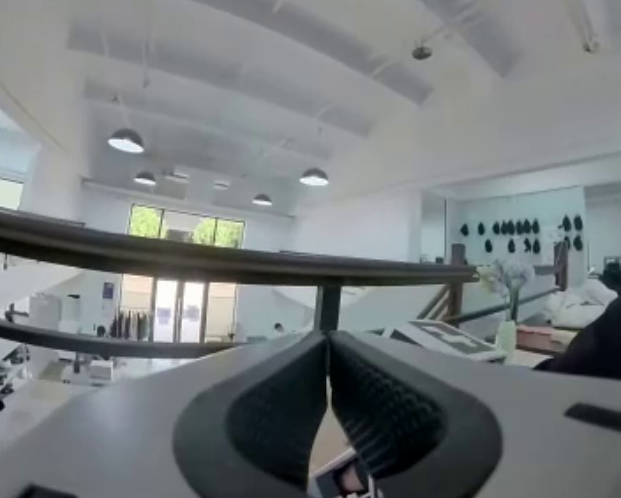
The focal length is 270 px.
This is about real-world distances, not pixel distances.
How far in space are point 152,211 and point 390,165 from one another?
18.877 ft

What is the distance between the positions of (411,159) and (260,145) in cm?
331.0

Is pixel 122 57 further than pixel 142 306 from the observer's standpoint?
No

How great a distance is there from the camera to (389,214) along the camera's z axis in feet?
15.768

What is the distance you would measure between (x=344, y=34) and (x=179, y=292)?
291.87 inches

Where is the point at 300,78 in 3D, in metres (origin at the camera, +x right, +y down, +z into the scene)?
(-0.185, -2.681, 3.712)

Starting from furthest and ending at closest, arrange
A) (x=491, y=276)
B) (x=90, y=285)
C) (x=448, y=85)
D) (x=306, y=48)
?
(x=90, y=285) → (x=448, y=85) → (x=306, y=48) → (x=491, y=276)

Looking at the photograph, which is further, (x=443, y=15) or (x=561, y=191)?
(x=561, y=191)

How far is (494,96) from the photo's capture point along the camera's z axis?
2.820 metres

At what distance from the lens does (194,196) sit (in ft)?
20.148

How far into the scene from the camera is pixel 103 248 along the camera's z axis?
0.463m

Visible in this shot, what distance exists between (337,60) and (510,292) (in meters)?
3.566

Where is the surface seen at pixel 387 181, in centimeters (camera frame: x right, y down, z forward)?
(139.6, -122.0, 462.8)

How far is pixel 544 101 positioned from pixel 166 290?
914.0 cm

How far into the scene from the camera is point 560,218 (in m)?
3.501

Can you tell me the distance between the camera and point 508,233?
4293mm

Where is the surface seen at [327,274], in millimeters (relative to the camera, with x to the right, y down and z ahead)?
(43, 68, 707)

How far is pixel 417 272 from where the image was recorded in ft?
2.929

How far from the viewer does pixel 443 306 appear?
3.377 m

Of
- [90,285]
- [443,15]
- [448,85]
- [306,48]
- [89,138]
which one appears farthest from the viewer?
[90,285]

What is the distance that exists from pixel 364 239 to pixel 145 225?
17.359 ft

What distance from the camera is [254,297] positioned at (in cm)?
791.6

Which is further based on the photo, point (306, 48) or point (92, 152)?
point (92, 152)
